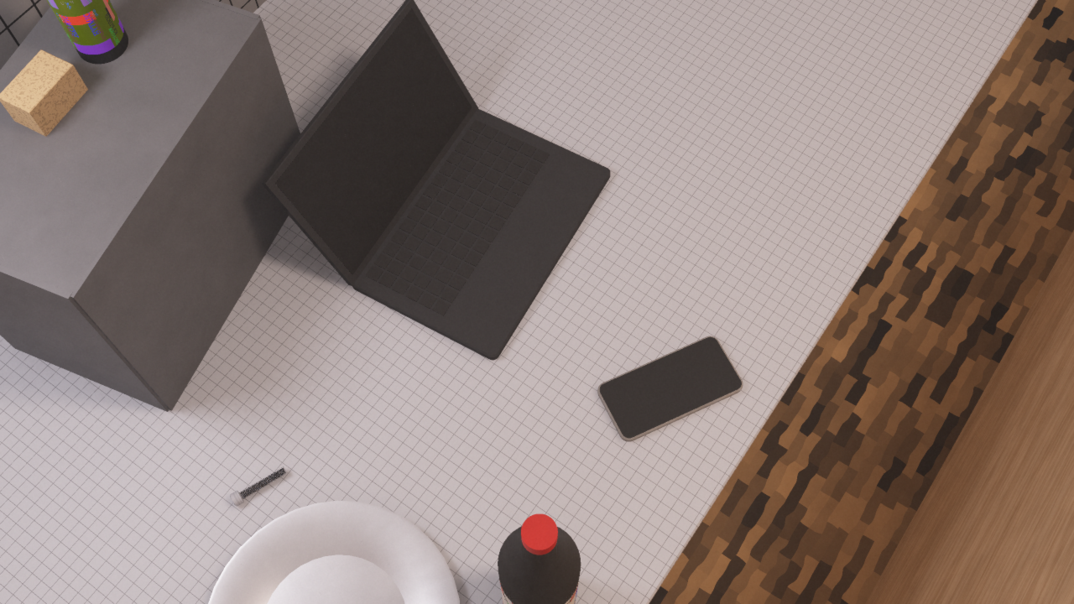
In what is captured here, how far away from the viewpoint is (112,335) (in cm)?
106.6

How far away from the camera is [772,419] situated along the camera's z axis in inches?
74.31

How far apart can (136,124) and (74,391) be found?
0.367m

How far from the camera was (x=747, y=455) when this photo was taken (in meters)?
1.858

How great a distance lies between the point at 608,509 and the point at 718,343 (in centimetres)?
23.9

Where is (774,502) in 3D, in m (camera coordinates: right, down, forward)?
(0.402, 0.338, 1.822)

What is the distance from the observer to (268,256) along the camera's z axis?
133.4cm

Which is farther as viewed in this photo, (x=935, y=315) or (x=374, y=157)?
(x=935, y=315)

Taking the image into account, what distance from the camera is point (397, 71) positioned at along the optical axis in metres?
1.292

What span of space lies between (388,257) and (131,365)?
33.4cm

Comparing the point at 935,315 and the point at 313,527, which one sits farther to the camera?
the point at 935,315

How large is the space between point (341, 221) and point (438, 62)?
243 mm

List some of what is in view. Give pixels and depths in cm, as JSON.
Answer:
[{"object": "laptop", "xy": [433, 192], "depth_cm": 136.0}, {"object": "bolt", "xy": [249, 491], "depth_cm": 119.2}]

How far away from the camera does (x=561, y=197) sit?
1.357 m

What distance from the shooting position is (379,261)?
131.6 cm

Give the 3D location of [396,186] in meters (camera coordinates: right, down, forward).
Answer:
(-0.173, -0.142, 1.328)

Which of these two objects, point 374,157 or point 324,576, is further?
point 374,157

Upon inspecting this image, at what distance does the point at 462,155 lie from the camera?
1.385m
